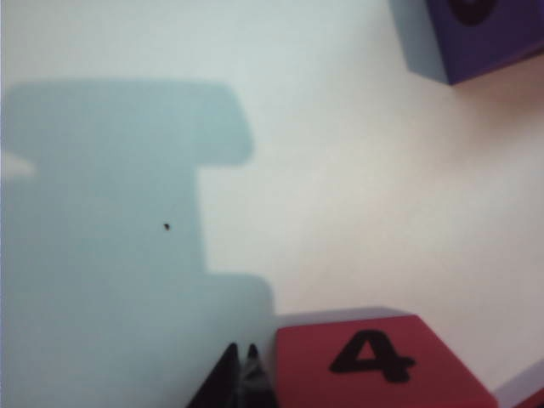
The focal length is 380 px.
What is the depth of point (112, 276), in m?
0.14
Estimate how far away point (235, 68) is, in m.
0.13
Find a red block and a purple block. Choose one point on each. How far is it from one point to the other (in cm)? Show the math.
Red block: at (384, 363), depth ≈ 11.0 cm
Purple block: at (484, 36), depth ≈ 10.1 cm
Gap in the image plane ≈ 9.2 cm
Depth gap = 11.0 - 10.1 = 0.9 cm
Distance = √(gap in the image plane² + depth gap²) = √(9.2² + 0.9²) = 9.2 cm
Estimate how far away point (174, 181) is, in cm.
13.4
